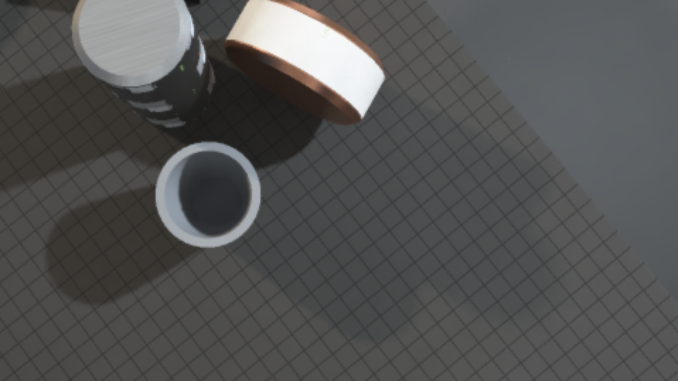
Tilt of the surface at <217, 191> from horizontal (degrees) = 0
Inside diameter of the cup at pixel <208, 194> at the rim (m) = 0.045
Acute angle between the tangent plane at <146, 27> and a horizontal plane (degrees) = 0
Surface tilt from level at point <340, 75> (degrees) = 33
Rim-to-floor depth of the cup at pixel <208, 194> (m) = 0.056
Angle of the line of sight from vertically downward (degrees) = 5
